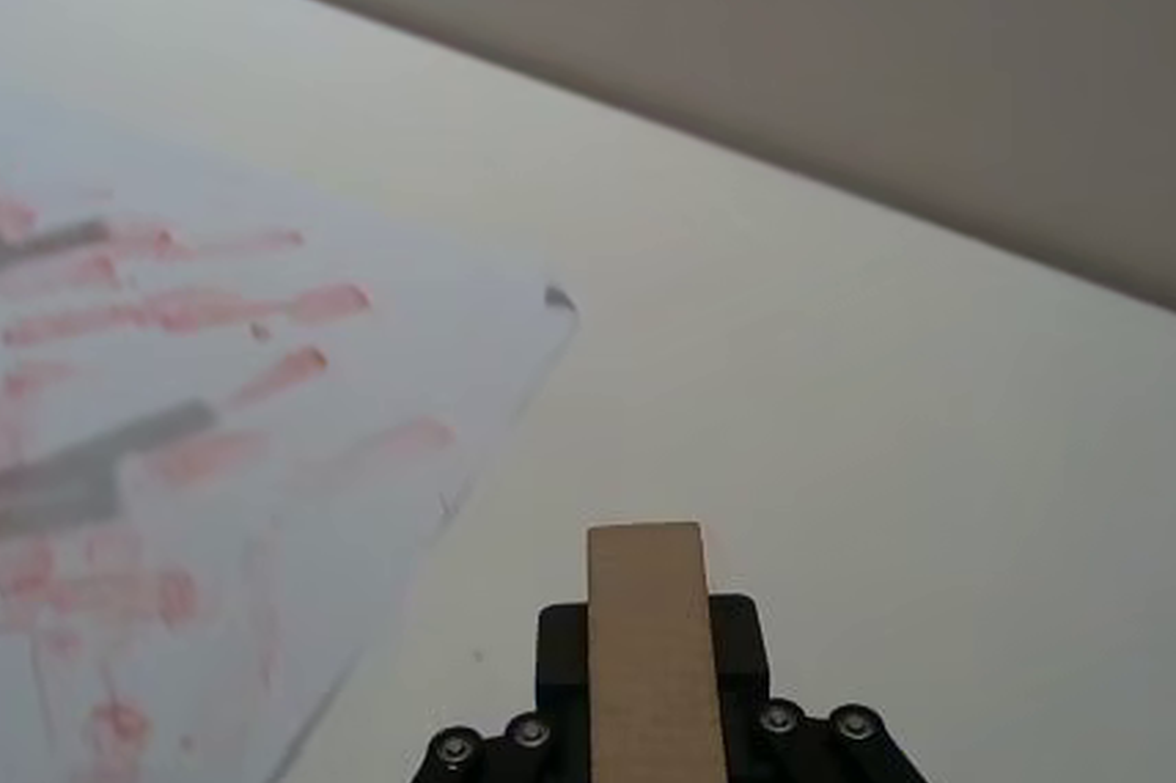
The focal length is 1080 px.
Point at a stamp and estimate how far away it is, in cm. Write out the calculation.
Position in the image: (655, 674)
Edges: (588, 689), (715, 685)
Apparent size = √((715 - 588)² + (689 - 685)²) = 127 px
Actual size ≈ 1.7 cm
Distance from the camera = focal length · actual size / apparent size = 1080 · 1.7 / 127 = 14.5 cm
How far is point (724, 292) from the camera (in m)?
0.340
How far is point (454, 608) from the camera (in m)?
0.254
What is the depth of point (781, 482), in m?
0.292
